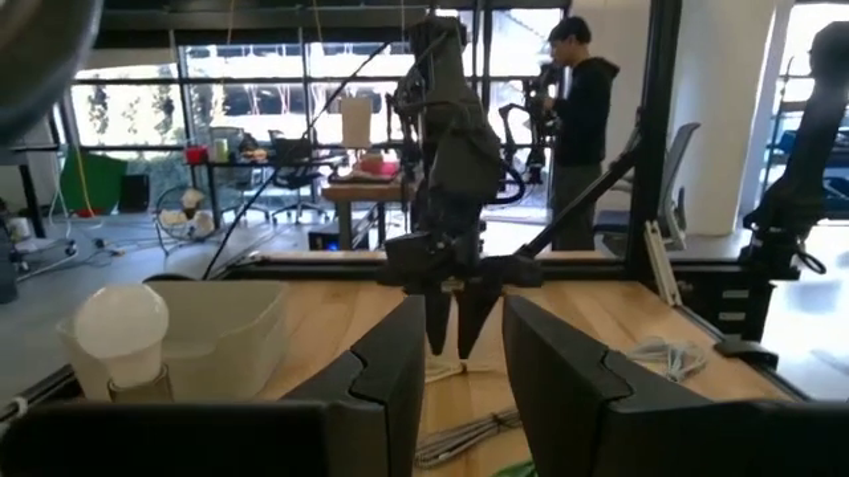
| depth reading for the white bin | 399 millimetres |
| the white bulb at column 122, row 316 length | 73 millimetres |
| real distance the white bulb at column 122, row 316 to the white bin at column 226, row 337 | 112 millimetres |
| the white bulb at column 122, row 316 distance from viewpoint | 297 millimetres |
